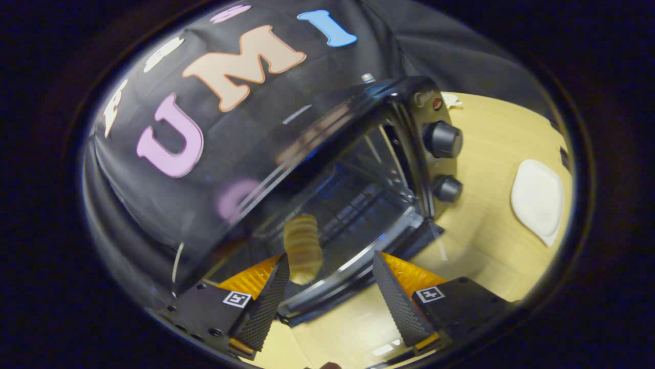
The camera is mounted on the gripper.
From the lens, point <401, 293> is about 69mm away.
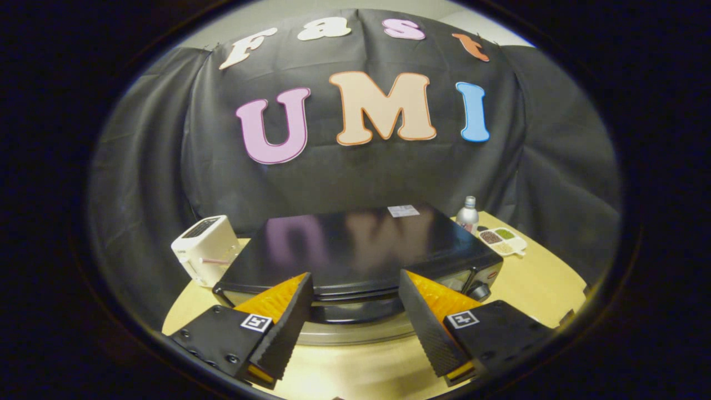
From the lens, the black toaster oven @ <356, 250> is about 202mm away.
